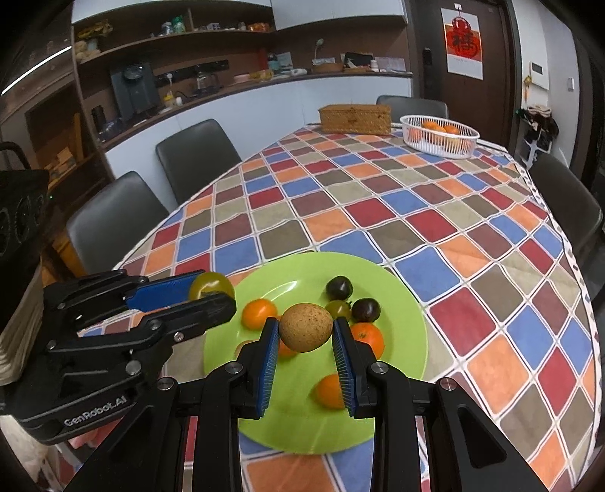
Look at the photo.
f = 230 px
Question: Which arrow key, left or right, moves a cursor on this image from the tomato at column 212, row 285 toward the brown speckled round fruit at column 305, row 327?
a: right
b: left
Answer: a: right

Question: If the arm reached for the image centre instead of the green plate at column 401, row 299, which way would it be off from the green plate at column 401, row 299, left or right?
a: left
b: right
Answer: a: left

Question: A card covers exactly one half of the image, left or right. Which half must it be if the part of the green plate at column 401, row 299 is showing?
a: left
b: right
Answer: a: left

